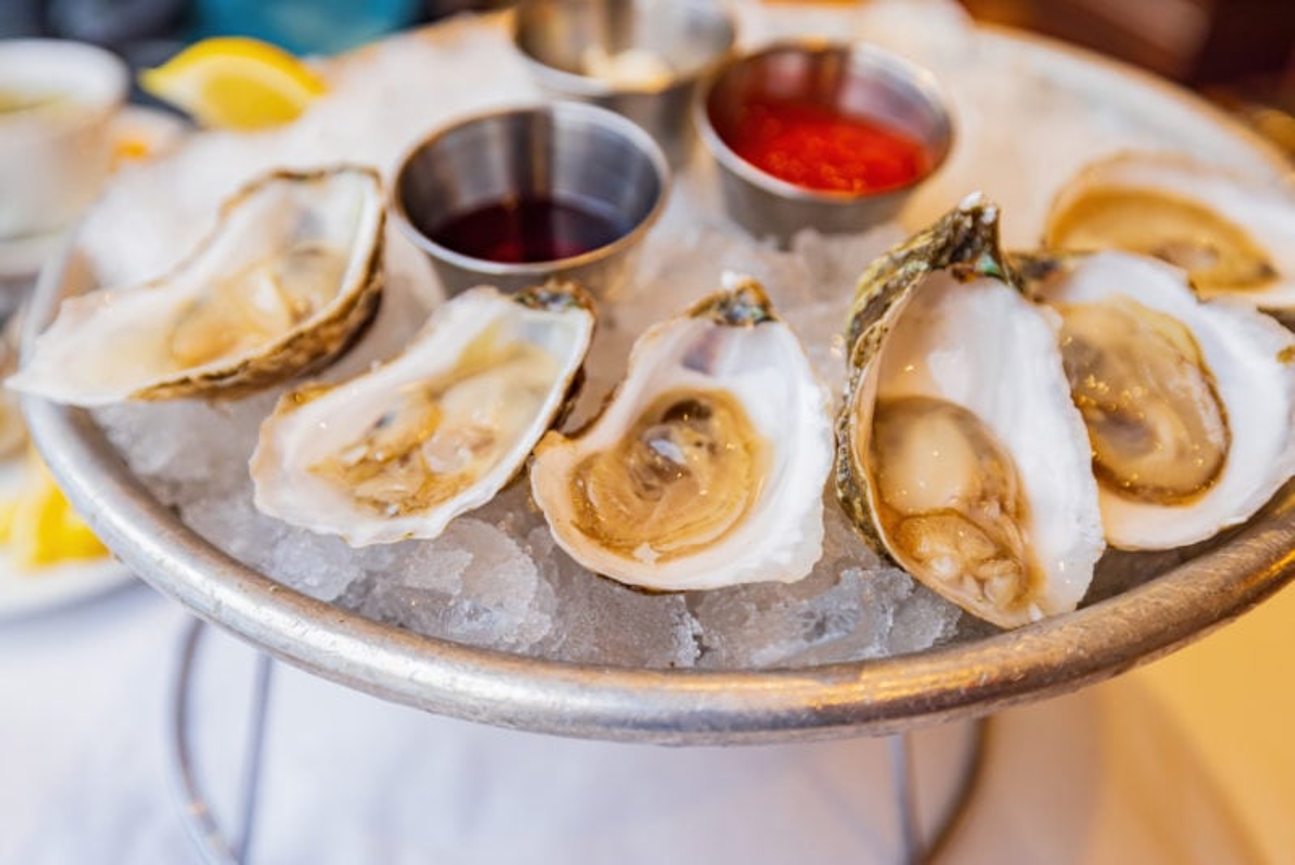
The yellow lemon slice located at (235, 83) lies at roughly 42.4 cm from the camera.
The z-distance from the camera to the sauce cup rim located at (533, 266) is 33.9 cm.
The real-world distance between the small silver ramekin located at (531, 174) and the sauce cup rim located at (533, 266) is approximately 5.6 cm.
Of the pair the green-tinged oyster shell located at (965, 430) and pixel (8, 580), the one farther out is pixel (8, 580).
